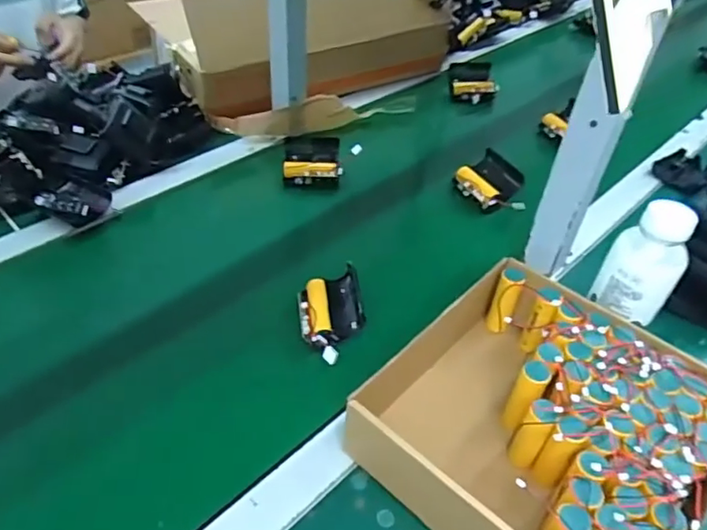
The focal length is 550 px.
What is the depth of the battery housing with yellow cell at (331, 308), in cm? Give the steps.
Edges: (350, 263), (331, 365)
True size ≈ 10.4 cm
Size in pixels = √((350 − 331)² + (365 − 263)²) = 104 px
Distance from the camera = focal length × true size / size in pixels = 550 × 10.4 / 104 = 55.0 cm
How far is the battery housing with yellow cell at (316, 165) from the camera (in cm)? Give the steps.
Edges: (282, 169), (342, 169)
True size ≈ 8.4 cm
Size in pixels = 342 − 282 = 60 px
Distance from the camera = focal length × true size / size in pixels = 550 × 8.4 / 60 = 77.0 cm
